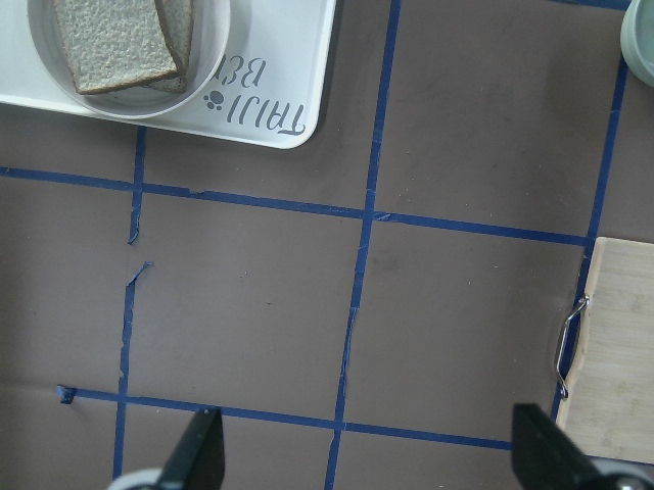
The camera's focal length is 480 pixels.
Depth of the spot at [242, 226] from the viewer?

approx. 50.6 centimeters

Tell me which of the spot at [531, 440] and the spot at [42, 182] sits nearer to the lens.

the spot at [531, 440]

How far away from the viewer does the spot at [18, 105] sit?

approx. 48.9 centimeters

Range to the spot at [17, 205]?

approx. 50.7 centimeters

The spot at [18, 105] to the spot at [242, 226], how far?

approx. 26.1 centimeters

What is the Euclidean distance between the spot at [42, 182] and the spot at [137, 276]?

approx. 14.0 centimeters

